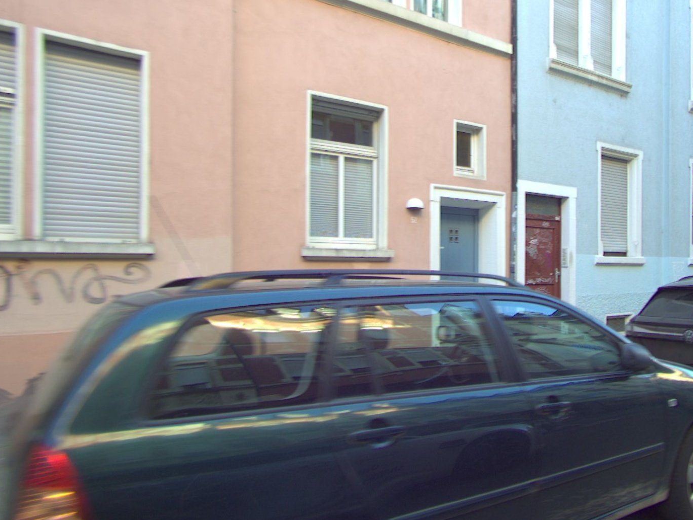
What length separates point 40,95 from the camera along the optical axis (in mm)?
5182

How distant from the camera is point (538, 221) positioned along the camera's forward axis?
28.6ft

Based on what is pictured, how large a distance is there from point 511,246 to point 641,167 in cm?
410

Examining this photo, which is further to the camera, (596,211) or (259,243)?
(596,211)

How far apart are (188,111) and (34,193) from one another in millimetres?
1671

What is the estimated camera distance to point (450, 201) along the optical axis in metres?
7.97

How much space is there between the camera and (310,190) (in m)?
6.79

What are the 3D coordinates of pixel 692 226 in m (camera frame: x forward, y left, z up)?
(11.24, -8.34, 0.78)

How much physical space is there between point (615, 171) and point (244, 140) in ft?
24.9

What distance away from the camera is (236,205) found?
6.07 meters

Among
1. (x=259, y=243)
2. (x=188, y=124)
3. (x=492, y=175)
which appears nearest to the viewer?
(x=188, y=124)

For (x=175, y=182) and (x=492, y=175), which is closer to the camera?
(x=175, y=182)

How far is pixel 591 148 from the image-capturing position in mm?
9036

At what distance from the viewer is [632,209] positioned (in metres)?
9.71

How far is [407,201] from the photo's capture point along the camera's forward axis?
7.12m

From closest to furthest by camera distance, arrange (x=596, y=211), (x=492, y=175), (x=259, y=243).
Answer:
1. (x=259, y=243)
2. (x=492, y=175)
3. (x=596, y=211)

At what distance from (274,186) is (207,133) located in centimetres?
97

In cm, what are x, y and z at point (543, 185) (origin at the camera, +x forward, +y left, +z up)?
(842, -346, 125)

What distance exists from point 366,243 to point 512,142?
10.5ft

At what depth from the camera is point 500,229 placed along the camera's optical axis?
7.96 m

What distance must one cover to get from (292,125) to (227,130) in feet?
2.72

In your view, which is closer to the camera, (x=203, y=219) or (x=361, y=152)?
(x=203, y=219)

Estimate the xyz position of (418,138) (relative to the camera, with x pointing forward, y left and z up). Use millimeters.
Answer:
(7224, -1065, 1710)
